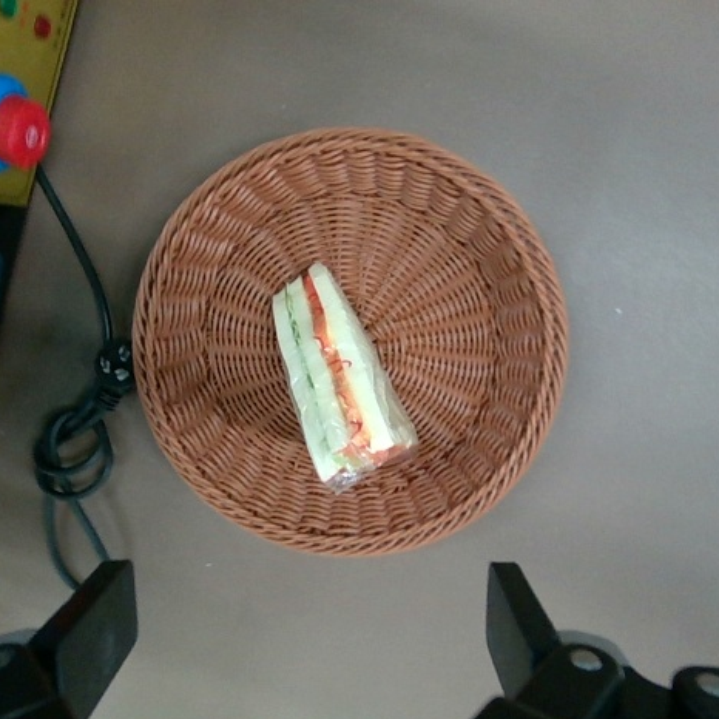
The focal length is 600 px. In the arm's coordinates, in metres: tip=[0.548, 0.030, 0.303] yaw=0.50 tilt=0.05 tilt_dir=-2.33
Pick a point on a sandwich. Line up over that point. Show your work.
Sandwich: at (337, 384)
Where the gripper would land: (352, 409)
Gap right in the picture: about -0.010 m
Gap up in the picture: about 0.012 m
Picture right, in the arm's axes = (cos(yaw), sin(yaw)) = (cos(0.50), sin(0.50)) = (0.878, 0.479)
Picture up, in the arm's axes = (-sin(yaw), cos(yaw)) = (-0.479, 0.878)
Move = gap right * picture right + gap up * picture up = -0.010 * (0.878, 0.479) + 0.012 * (-0.479, 0.878) = (-0.015, 0.006) m
New position = tip + move = (0.548, 0.030) + (-0.015, 0.006) = (0.533, 0.036) m
Length of the move = sqrt((-0.015)^2 + 0.006^2) = 0.016 m
Lined up before moving (within 0.02 m)? 0.016 < 0.02, so yes
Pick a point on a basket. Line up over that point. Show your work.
Basket: at (457, 340)
Where the gripper would land: (352, 409)
Gap right in the picture: about 0.072 m
Gap up in the picture: about 0.030 m
Picture right, in the arm's axes = (cos(yaw), sin(yaw)) = (cos(0.50), sin(0.50)) = (0.878, 0.479)
Picture up, in the arm's axes = (-sin(yaw), cos(yaw)) = (-0.479, 0.878)
Move = gap right * picture right + gap up * picture up = 0.072 * (0.878, 0.479) + 0.030 * (-0.479, 0.878) = (0.049, 0.061) m
New position = tip + move = (0.548, 0.030) + (0.049, 0.061) = (0.597, 0.091) m
Length of the move = sqrt(0.049^2 + 0.061^2) = 0.078 m
Lined up before moving (within 0.02 m)? 0.078 >= 0.02, so no
